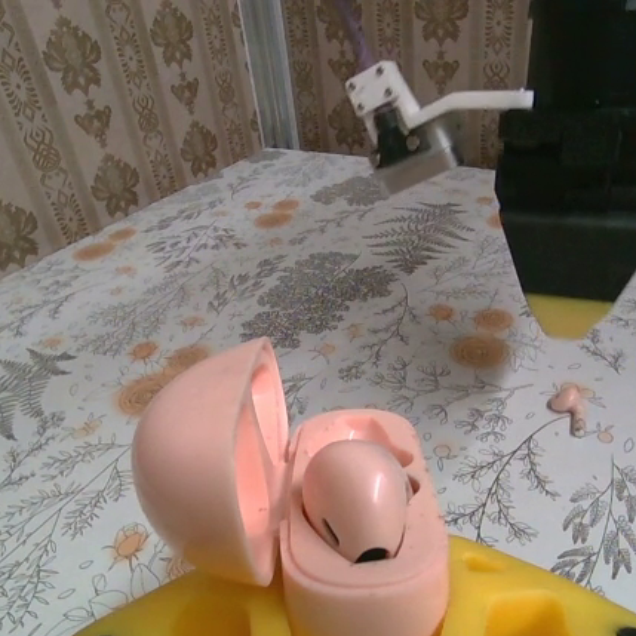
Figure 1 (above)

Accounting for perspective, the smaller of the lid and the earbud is the earbud.
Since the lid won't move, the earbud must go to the left in the image to meet it.
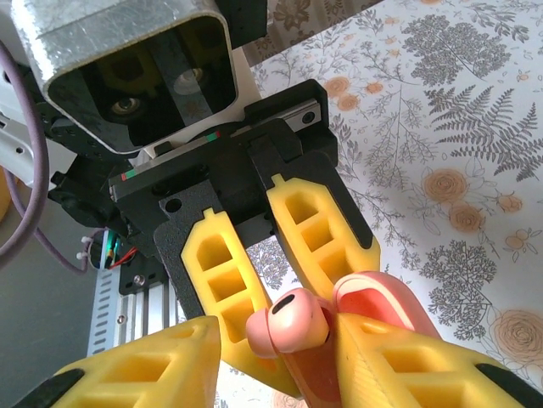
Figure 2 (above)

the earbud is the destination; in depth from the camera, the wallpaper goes closer
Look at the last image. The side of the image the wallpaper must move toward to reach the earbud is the left.
